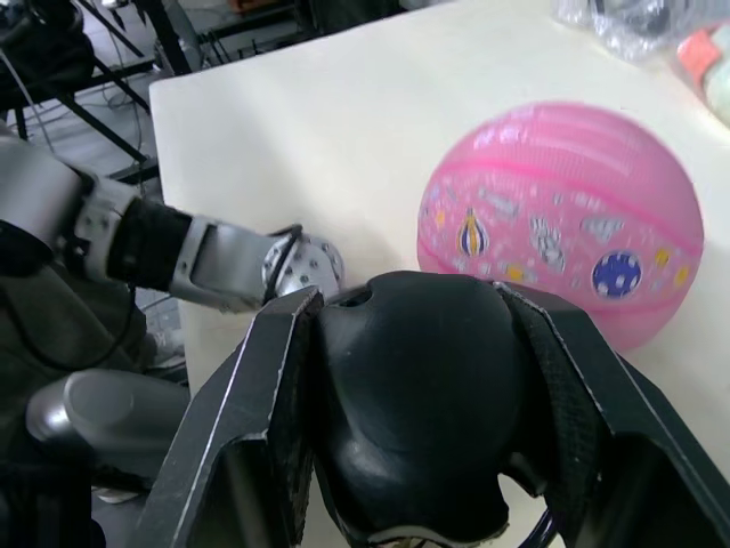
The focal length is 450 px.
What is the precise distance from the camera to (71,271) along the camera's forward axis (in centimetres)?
28.5

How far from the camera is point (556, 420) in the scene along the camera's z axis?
6.8cm

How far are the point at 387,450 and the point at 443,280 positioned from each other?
0.034 metres

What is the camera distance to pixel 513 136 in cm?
26.0

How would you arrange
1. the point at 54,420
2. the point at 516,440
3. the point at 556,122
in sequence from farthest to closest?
the point at 54,420 → the point at 556,122 → the point at 516,440

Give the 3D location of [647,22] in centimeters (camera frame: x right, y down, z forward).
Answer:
(37.6, -32.8, 58.4)

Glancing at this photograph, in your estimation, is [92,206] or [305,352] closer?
[305,352]

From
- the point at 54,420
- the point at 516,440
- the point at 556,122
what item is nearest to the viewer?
the point at 516,440

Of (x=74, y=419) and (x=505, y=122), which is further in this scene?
(x=74, y=419)

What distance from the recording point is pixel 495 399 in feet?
0.221

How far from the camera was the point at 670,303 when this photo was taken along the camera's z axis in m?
0.256

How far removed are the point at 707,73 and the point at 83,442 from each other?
76.6cm

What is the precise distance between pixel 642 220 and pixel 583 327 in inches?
7.73

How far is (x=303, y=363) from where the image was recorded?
7.7cm

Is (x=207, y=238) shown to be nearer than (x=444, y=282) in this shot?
No

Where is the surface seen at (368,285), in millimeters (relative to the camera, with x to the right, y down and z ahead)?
(1, 3, 86)

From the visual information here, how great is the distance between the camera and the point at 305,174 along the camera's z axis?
52.8 cm

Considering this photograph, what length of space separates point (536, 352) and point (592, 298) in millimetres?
190

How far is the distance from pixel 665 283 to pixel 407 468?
24.3 centimetres

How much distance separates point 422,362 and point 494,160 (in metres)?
0.213

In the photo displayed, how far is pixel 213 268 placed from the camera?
30.6 centimetres

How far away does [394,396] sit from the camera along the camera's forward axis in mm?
67

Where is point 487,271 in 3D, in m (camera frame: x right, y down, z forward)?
(0.069, 0.001, 0.251)
